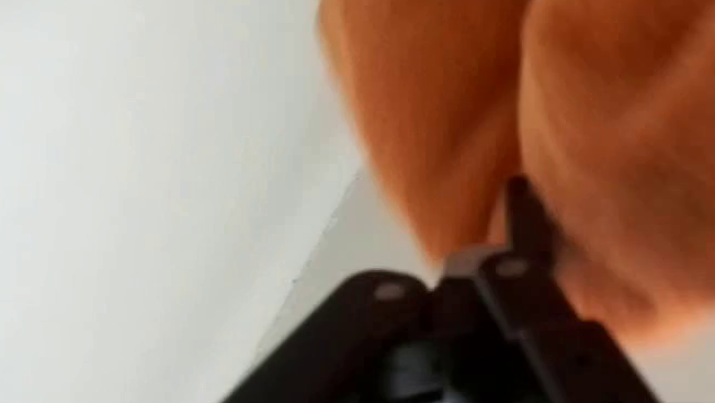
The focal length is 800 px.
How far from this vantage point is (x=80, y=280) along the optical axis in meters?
0.481

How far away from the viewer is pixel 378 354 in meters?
0.110

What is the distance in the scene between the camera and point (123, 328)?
1.756 feet

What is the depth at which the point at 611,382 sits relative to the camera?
88 millimetres

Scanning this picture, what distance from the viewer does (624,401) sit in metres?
0.085

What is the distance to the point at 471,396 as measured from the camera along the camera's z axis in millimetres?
123

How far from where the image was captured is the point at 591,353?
0.093m

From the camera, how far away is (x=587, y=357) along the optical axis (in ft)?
0.304
